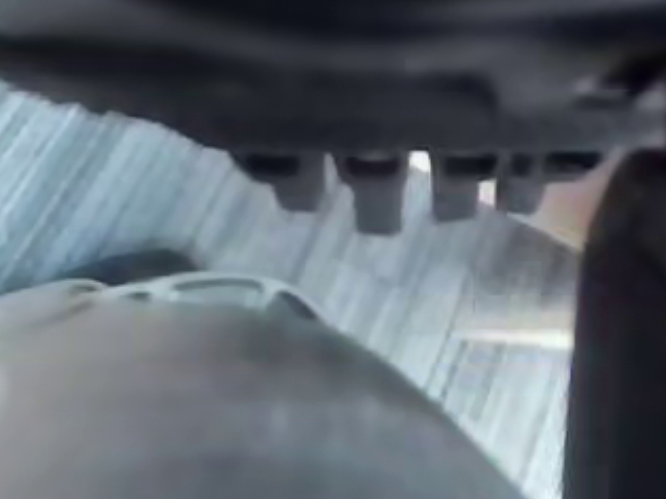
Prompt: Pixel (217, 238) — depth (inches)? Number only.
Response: 23.1

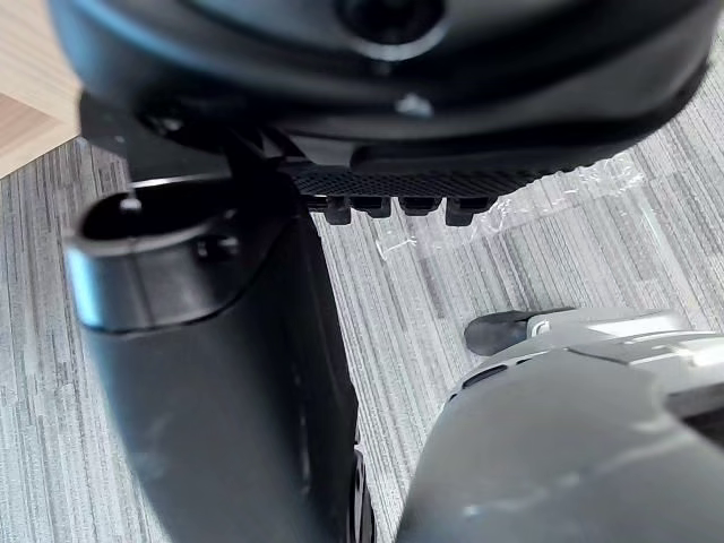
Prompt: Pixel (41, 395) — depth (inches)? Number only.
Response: 30.0

